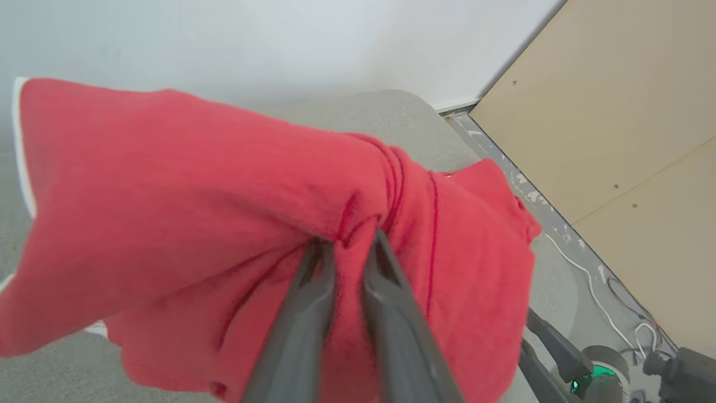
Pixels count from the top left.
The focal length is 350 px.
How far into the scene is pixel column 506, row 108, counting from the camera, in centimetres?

~133.1 centimetres

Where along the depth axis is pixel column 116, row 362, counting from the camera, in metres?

~0.228 metres

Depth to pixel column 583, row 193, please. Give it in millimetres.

~1226 millimetres

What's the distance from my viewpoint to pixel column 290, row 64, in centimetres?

~65.2 centimetres

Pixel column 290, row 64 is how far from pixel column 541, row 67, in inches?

~37.6 inches

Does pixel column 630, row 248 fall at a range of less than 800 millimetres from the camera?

nope

